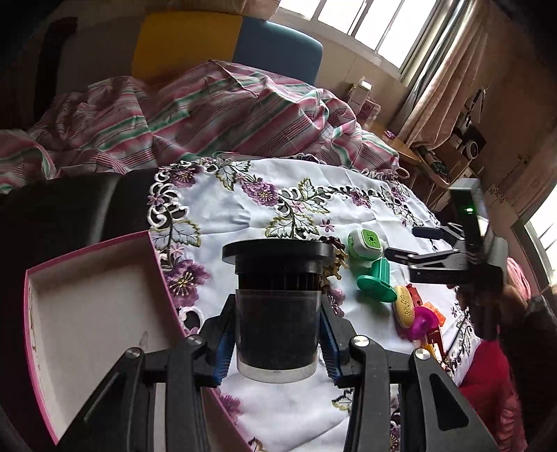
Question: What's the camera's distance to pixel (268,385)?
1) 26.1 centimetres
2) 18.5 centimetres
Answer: 2) 18.5 centimetres

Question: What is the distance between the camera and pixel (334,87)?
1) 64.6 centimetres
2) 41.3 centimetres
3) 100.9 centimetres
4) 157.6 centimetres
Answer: 3) 100.9 centimetres

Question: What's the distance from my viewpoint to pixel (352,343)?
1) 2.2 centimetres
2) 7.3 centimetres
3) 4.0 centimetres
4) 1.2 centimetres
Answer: 2) 7.3 centimetres

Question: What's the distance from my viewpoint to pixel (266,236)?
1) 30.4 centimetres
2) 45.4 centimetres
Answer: 1) 30.4 centimetres

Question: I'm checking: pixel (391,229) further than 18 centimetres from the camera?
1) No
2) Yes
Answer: 2) Yes

